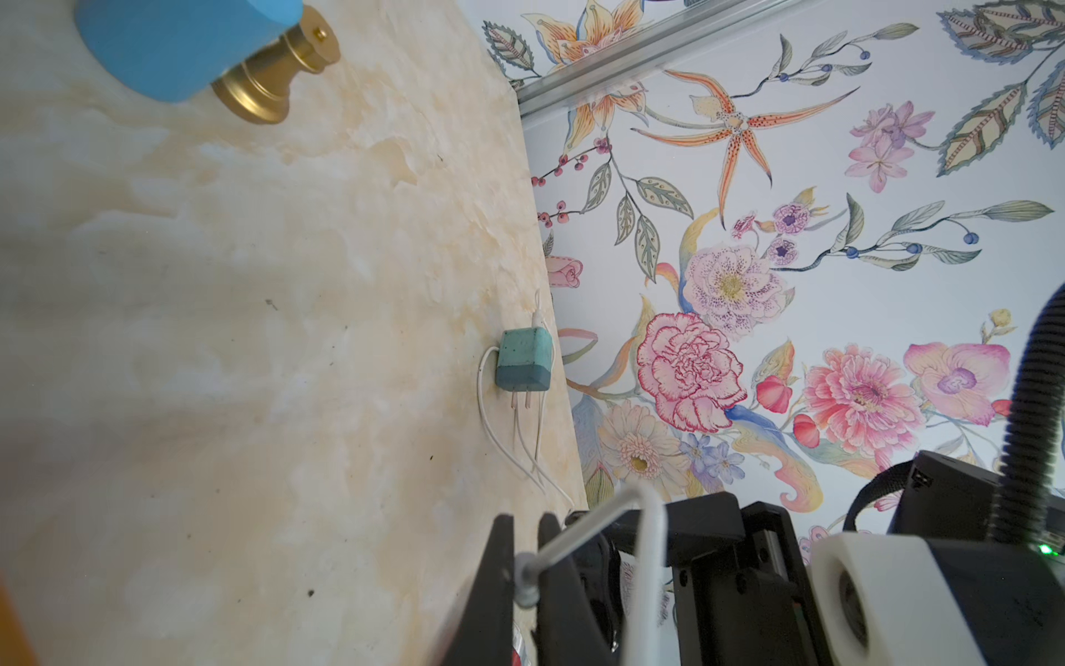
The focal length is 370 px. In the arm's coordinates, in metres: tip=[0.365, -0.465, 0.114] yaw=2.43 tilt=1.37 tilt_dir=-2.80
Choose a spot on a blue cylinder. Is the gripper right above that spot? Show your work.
Blue cylinder: at (168, 45)
Where the gripper would land: (259, 545)
Error right in the image ≈ -0.092 m
Error up in the image ≈ 0.115 m
Image right, in the arm's axes = (cos(yaw), sin(yaw)) = (cos(2.43), sin(2.43)) = (-0.757, 0.653)
Image up, in the arm's axes = (-sin(yaw), cos(yaw)) = (-0.653, -0.757)
Move = error right · image right + error up · image up = -0.092 · (-0.757, 0.653) + 0.115 · (-0.653, -0.757) = (-0.005, -0.147) m
Goal = tip + move = (0.365, -0.465) + (-0.005, -0.147) = (0.360, -0.612) m
Distance to move = √((-0.005)² + (-0.147)²) = 0.147 m
Lined up (within 0.02 m)? 0.147 ≥ 0.02, so no
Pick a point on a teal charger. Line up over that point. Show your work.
Teal charger: at (527, 348)
Where the gripper would land: (259, 545)
Error right in the image ≈ 0.150 m
Error up in the image ≈ 0.139 m
Image right, in the arm's axes = (cos(yaw), sin(yaw)) = (cos(2.43), sin(2.43)) = (-0.757, 0.653)
Image up, in the arm's axes = (-sin(yaw), cos(yaw)) = (-0.653, -0.757)
Move = error right · image right + error up · image up = 0.150 · (-0.757, 0.653) + 0.139 · (-0.653, -0.757) = (-0.204, -0.007) m
Goal = tip + move = (0.365, -0.465) + (-0.204, -0.007) = (0.161, -0.472) m
Distance to move = √((-0.204)² + (-0.007)²) = 0.204 m
Already lined up (within 0.02 m)? 0.204 ≥ 0.02, so no
